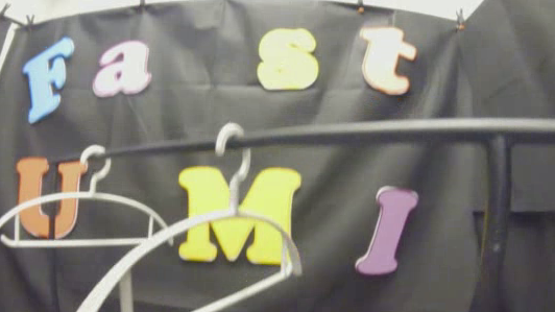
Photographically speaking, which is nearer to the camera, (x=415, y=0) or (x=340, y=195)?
(x=340, y=195)

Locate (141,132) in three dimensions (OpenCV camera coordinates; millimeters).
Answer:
(-402, -95, 979)

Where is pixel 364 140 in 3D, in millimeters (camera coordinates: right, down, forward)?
(69, -16, 269)

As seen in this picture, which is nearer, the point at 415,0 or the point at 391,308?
the point at 391,308

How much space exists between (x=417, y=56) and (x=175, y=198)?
35.57 inches

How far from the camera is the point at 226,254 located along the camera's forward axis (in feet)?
3.037

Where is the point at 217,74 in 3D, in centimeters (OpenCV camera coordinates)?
(-17.2, -28.5, 100.7)

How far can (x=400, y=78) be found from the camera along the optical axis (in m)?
0.980

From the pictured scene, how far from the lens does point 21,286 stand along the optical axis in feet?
3.032

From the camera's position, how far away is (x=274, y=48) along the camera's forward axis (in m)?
1.004

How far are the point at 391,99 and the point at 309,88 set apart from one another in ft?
0.799

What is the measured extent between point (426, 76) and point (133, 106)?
0.909 meters

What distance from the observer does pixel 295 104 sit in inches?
38.27

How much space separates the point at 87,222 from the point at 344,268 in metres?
0.821

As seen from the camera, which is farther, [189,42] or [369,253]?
[189,42]

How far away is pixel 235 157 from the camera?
3.180 feet

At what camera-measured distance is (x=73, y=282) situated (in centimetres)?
92.6

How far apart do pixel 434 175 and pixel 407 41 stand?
0.494 meters

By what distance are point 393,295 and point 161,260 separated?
702mm

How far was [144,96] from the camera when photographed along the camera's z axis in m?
0.987

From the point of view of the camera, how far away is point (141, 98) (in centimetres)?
98.7
